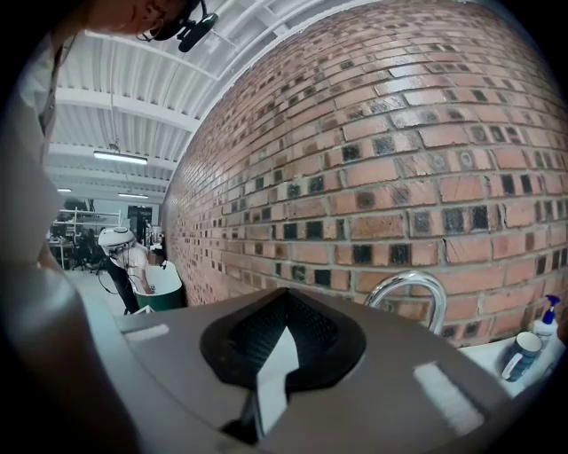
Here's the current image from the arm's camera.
How far does the spot at (180, 141) lie from the point of view of this shot? 82.9 in
How far does the spot at (261, 270) lie from the point of view of this shot? 18.3 in
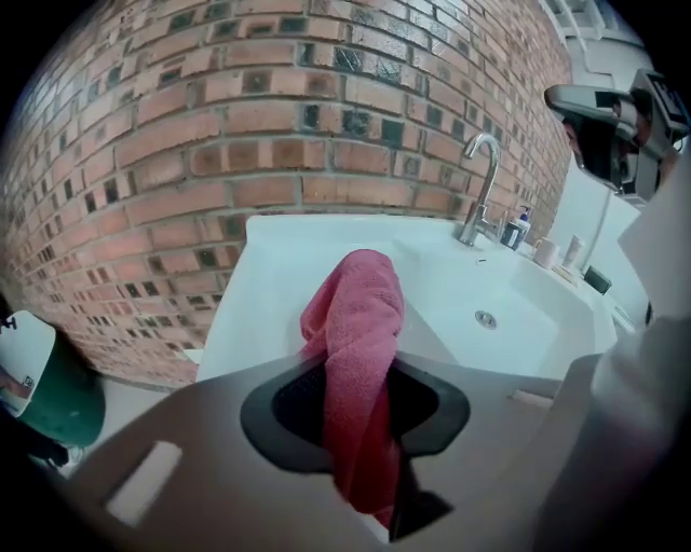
How far does the cloth at (356, 325) lie from the point of view of this shot? 3.5 in
How far does the spot at (322, 145) lie from the point of view of this shot? 9.1 in
